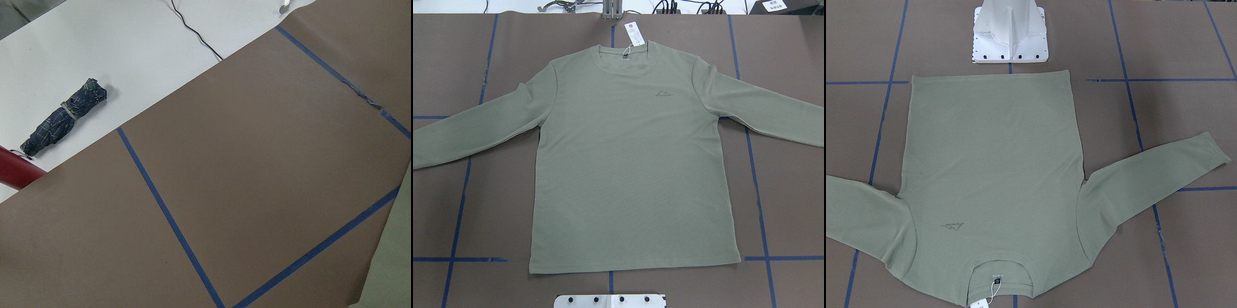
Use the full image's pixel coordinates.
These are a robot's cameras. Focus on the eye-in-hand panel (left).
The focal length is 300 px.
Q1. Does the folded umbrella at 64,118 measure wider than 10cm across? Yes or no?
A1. no

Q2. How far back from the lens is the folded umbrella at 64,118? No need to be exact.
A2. about 74cm

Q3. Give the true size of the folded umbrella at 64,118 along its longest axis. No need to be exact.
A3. about 25cm

